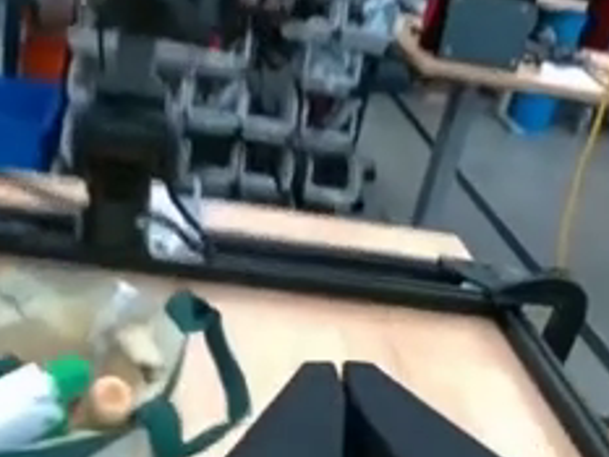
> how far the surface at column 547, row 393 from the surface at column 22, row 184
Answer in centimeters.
51.9
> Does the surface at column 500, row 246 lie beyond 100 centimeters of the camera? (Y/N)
Y
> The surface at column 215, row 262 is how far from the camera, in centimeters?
75.6
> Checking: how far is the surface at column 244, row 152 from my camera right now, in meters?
2.352
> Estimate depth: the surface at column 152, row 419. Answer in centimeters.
33.6
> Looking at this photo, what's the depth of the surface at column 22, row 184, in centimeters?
81.3
